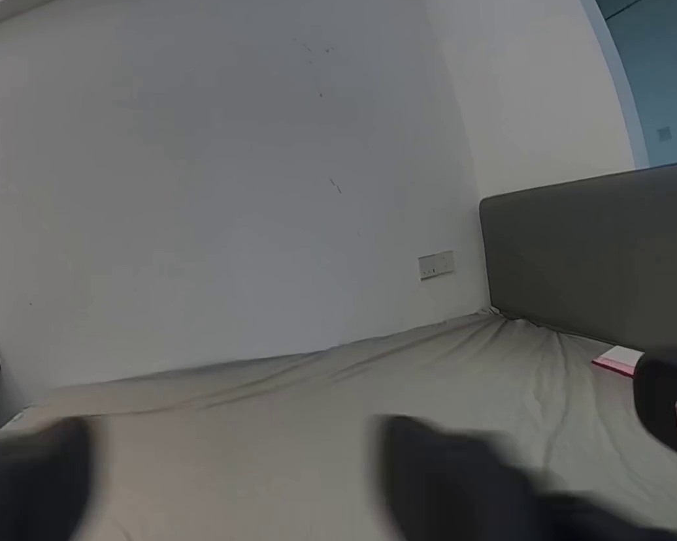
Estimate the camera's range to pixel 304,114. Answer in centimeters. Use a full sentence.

The camera sees pixel 304,114 at a depth of 144.0 centimeters.

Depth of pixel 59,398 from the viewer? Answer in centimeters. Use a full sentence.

Looking through the camera, pixel 59,398 is about 109.7 centimeters away.

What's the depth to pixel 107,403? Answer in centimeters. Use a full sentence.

Seen from the camera, pixel 107,403 lies at a depth of 106.9 centimeters.

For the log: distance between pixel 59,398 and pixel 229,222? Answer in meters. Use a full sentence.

Pixel 59,398 and pixel 229,222 are 0.995 meters apart.

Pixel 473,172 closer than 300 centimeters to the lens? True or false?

true

